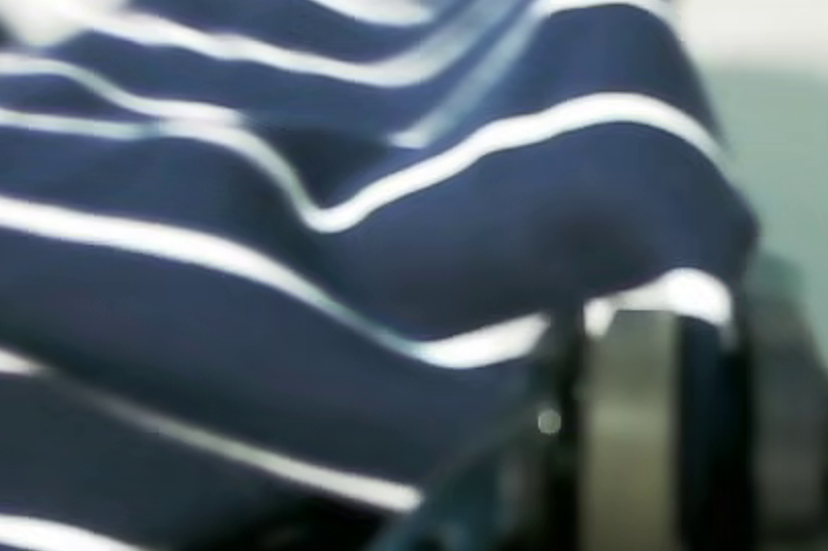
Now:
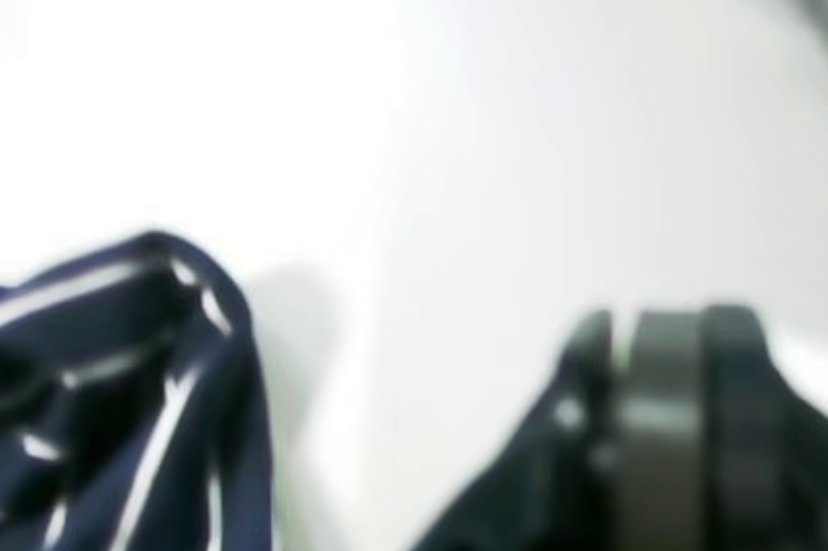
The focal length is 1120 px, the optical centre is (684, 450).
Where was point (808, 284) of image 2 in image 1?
out of view
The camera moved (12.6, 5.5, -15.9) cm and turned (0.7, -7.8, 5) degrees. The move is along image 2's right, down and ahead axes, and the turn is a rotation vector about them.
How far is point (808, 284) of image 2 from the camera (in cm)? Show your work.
Same point in image 1: out of view, so can't triangulate
Depth ≈ 34.1 cm
